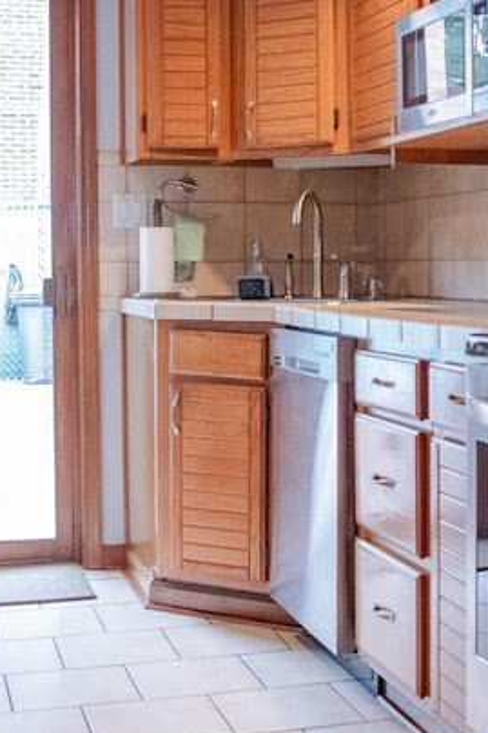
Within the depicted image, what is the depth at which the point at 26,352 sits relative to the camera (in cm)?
444

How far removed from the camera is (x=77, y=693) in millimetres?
3112

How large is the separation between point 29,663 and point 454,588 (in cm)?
135

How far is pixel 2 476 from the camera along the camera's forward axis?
4473 mm

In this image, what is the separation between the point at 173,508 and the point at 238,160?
1.16 metres

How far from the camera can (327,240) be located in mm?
4454

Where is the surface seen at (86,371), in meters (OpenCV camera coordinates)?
(-0.55, 0.01, 4.40)

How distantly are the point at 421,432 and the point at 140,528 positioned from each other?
1.73 meters

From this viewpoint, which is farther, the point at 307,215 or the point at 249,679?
the point at 307,215

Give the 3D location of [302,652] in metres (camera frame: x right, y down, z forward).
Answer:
(0.16, 0.77, 3.42)

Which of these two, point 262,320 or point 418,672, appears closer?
point 418,672

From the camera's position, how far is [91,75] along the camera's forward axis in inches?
170

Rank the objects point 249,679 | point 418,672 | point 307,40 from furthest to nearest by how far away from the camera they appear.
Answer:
point 307,40, point 249,679, point 418,672

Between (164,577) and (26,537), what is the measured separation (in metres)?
0.82

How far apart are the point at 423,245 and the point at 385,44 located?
79cm

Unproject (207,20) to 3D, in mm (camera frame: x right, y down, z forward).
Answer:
(-115, -1105, 3994)

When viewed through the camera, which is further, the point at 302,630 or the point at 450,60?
the point at 302,630

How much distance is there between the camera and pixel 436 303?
140 inches

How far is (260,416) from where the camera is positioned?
360 centimetres

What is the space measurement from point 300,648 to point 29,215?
185 centimetres

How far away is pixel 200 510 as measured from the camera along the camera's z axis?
12.2 feet

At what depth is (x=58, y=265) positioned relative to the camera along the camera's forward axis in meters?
4.42

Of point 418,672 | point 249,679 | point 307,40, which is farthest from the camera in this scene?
point 307,40
